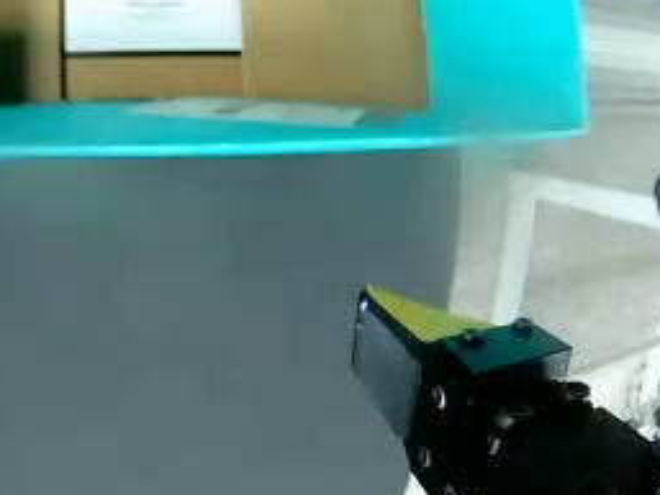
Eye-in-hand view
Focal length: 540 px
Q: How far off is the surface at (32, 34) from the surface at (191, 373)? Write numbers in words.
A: Twenty-six centimetres.
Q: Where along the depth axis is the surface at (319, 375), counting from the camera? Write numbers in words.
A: Forty-one centimetres.
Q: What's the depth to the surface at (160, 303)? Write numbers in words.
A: Thirty-five centimetres.
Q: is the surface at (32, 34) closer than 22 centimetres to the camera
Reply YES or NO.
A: NO.
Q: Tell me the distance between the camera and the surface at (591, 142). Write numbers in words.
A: One hundred twenty-eight centimetres.
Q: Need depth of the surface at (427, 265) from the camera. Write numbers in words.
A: Forty-one centimetres.
